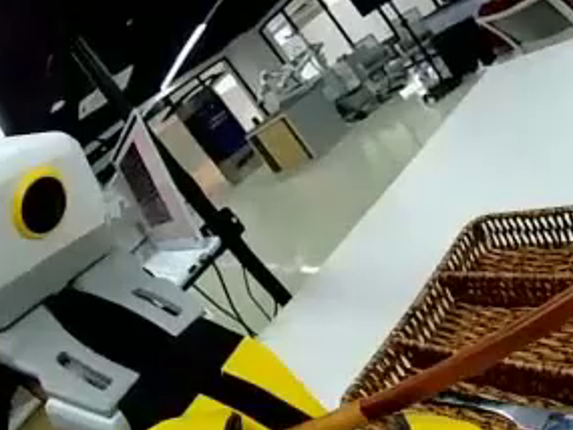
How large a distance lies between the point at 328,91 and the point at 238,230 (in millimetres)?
4857

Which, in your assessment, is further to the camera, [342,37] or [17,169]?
[342,37]

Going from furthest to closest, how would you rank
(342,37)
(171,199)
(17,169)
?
(342,37), (171,199), (17,169)

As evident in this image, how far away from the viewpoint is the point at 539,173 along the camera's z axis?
0.498 m

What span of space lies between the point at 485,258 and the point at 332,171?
395.7 centimetres

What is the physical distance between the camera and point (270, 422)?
0.456ft

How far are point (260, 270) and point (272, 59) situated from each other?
6187 mm

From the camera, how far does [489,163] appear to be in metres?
0.615

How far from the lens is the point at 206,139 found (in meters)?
6.294

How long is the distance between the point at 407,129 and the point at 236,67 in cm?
343.1

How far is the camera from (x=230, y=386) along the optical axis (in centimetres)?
14.4

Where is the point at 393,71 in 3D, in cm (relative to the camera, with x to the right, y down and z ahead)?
(136.1, -187.4, 516.1)

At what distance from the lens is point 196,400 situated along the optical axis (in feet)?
0.440

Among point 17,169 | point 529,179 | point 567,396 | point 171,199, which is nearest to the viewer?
point 17,169

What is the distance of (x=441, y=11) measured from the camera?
159.24 inches

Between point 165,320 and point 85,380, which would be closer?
point 85,380

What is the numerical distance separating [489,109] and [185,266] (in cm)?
67.3

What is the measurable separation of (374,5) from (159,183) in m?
3.963

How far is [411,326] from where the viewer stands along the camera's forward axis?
1.236 feet

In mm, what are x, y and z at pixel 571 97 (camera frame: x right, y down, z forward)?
(489, -208, 593)

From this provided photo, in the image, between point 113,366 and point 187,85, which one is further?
point 187,85

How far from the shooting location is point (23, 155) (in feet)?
0.451

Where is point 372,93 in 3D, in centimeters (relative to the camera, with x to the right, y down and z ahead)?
(114.5, -163.9, 545.1)
